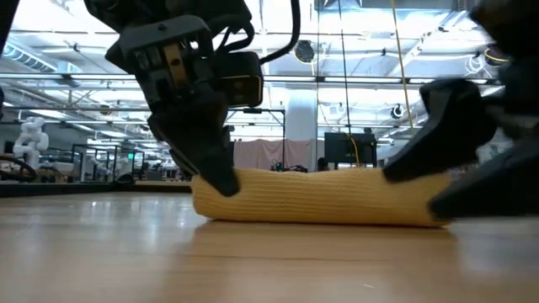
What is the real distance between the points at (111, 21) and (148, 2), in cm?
4.7
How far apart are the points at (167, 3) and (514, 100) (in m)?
0.285
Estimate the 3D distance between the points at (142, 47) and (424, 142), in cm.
19.7
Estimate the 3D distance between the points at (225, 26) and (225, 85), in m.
0.071
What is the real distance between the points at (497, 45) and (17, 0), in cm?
56.5
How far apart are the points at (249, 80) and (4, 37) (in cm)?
38.8
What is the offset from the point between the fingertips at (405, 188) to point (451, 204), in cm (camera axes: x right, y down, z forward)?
0.7, 0.4, -3.4
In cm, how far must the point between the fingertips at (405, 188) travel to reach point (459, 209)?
3.6
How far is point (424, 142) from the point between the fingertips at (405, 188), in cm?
4.6
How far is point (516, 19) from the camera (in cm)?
14.8
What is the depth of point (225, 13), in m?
0.268
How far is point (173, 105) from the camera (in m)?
0.206
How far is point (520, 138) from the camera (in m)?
0.179
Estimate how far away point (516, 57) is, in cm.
17.0
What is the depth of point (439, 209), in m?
0.140
